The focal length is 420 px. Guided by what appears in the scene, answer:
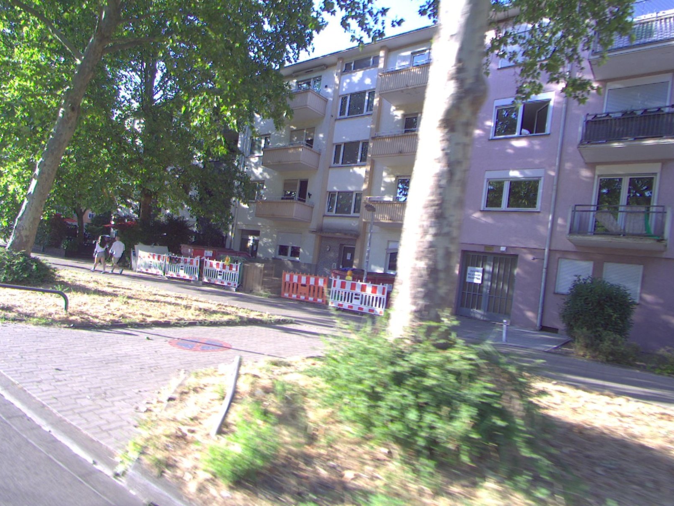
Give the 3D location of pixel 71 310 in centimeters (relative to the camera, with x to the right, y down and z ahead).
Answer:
(-473, 97, 722)

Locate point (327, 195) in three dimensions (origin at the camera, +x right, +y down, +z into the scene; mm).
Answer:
(-493, -2878, 21605)

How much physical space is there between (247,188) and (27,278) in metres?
12.2

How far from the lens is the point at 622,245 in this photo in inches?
516

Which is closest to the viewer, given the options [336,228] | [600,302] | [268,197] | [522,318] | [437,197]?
[437,197]

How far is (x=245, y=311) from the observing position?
1047 centimetres

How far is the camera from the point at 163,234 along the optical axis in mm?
22684

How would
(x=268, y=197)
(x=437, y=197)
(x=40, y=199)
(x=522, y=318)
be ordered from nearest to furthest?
(x=437, y=197) < (x=40, y=199) < (x=522, y=318) < (x=268, y=197)

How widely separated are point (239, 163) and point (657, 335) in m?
22.2

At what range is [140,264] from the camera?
20.2 metres

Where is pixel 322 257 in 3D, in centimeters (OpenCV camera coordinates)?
(-76, 21, 2129)

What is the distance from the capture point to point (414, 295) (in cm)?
370

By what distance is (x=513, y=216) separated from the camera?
16029mm

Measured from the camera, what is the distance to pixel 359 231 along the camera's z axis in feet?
65.3

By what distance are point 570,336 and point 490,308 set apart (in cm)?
421

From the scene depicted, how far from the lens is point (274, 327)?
9.29 meters

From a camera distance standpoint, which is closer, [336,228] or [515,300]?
[515,300]

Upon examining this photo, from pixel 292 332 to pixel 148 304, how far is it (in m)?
3.41

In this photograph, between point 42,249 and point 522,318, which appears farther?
point 42,249

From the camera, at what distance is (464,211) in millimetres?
3749

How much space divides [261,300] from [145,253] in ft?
32.7

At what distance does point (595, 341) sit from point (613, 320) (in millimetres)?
876

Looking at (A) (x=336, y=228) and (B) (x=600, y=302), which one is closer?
(B) (x=600, y=302)
